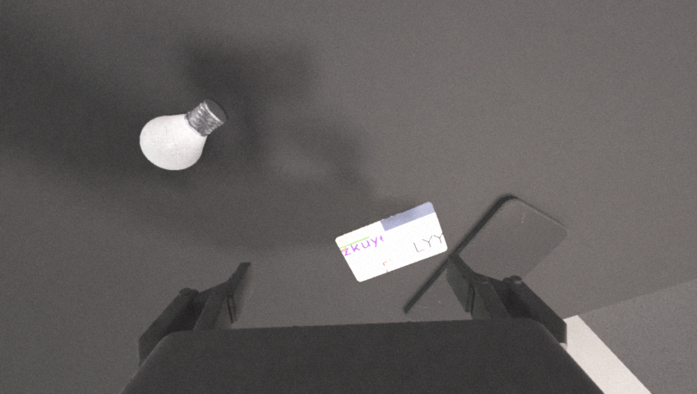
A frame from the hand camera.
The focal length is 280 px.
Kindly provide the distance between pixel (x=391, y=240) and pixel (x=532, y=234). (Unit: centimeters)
12
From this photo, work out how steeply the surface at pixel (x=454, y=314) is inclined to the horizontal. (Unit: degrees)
0
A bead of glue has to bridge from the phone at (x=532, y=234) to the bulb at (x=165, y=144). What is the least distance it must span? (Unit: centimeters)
21
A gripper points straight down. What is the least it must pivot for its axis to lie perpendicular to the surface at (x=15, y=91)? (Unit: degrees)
0
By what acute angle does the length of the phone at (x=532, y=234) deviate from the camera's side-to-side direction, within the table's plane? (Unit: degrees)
61
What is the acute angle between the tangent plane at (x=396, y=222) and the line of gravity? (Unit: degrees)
90
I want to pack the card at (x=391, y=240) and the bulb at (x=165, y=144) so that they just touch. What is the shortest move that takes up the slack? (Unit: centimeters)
12
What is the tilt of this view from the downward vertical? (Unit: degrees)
27
